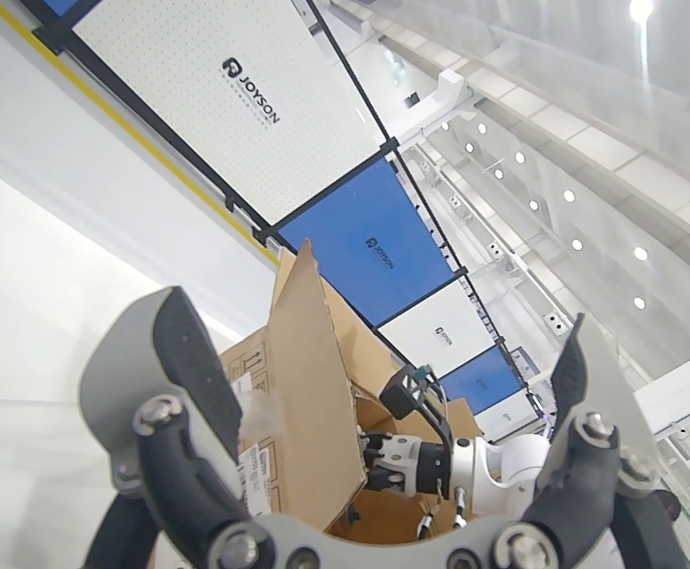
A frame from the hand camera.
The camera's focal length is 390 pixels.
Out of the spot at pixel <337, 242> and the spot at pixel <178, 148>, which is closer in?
The nearer one is the spot at pixel <178, 148>.
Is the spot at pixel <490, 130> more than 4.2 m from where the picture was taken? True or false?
True
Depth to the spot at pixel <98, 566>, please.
It's 0.07 m away.
